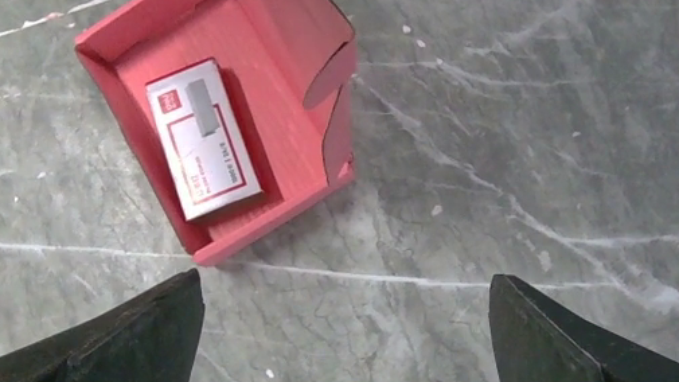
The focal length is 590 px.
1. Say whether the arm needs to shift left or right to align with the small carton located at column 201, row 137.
I'm going with left.
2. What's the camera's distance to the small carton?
Roughly 27.3 cm.
